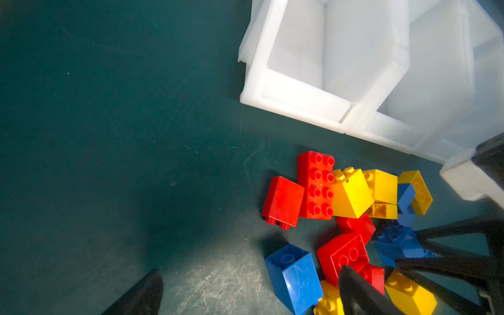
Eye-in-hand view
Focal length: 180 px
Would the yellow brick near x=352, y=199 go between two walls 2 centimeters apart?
no
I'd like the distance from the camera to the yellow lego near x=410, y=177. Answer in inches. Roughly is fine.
9 inches
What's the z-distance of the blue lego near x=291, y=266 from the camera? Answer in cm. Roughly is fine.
15 centimeters
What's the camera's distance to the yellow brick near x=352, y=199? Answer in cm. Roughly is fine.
18 centimeters
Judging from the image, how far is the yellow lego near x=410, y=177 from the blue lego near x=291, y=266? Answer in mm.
214 millimeters
